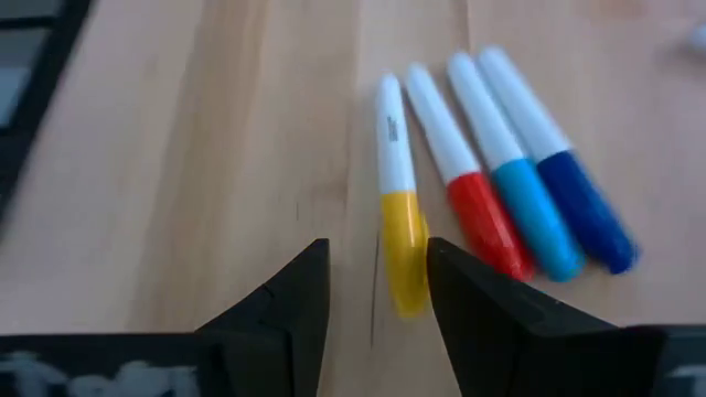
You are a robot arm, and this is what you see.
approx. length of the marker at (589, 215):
9.0 cm
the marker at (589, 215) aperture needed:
1.2 cm
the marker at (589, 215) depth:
10.5 cm
